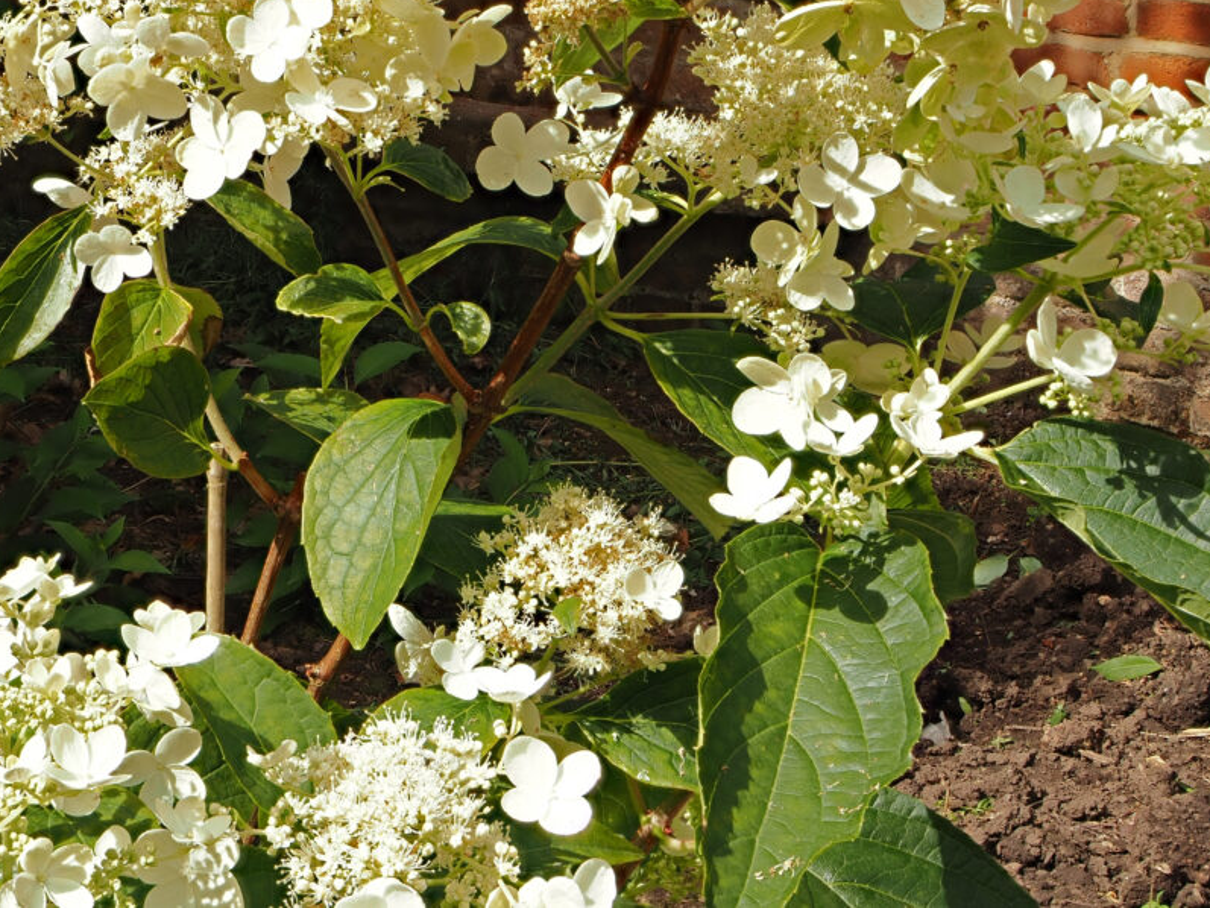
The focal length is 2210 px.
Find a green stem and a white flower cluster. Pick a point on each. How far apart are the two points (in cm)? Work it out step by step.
Green stem: at (612, 295), depth ≈ 89.0 cm
White flower cluster: at (551, 603), depth ≈ 88.5 cm
Gap in the image plane ≈ 12.6 cm
Depth gap = 89.0 − 88.5 = 0.5 cm
Total distance = √(gap in the image plane² + depth gap²) = √(12.6² + 0.5²) = 12.6 cm
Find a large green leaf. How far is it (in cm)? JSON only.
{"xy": [806, 699], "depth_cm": 77.3}
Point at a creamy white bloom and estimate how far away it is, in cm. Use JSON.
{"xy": [793, 400], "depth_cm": 78.2}
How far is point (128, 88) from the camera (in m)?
0.754
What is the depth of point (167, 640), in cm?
77.8
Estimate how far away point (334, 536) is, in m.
0.852
